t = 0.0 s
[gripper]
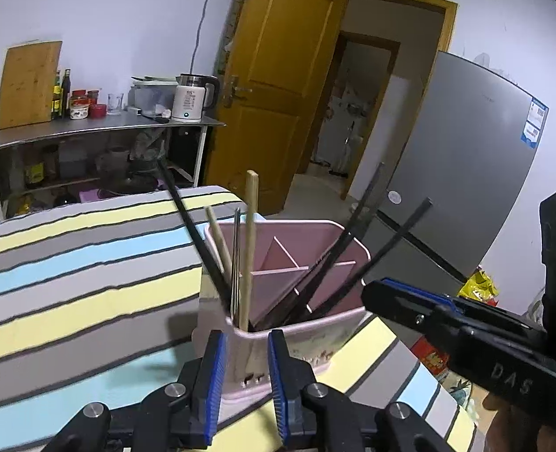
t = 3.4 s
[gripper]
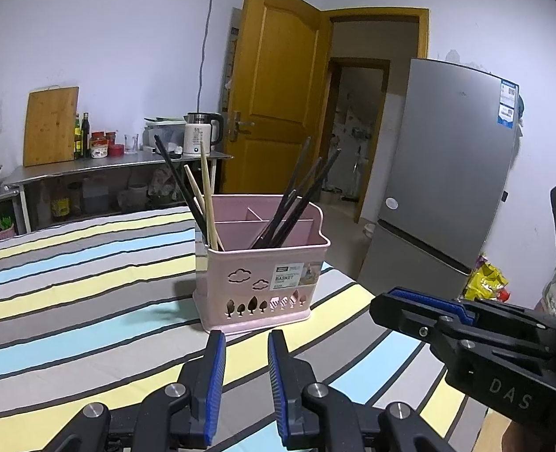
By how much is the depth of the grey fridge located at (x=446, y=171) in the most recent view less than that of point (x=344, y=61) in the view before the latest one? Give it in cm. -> 217.0
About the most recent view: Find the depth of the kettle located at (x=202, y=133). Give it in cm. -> 130.6
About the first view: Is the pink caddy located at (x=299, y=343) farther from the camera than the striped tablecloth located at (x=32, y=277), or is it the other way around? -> striped tablecloth
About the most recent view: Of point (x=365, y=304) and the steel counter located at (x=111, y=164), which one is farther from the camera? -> steel counter located at (x=111, y=164)
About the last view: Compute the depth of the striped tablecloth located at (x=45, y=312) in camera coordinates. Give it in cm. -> 24.4
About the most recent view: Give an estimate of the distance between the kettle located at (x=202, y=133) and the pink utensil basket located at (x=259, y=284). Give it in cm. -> 120.6
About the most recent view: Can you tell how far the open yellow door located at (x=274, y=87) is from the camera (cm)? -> 161.7
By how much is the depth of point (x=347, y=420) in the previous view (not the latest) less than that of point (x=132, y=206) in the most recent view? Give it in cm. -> 138.7
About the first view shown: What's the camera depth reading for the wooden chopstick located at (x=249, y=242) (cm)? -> 13.4
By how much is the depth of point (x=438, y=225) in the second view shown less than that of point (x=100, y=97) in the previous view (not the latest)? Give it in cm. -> 15.6
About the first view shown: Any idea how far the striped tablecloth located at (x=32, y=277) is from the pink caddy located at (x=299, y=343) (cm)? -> 34.6
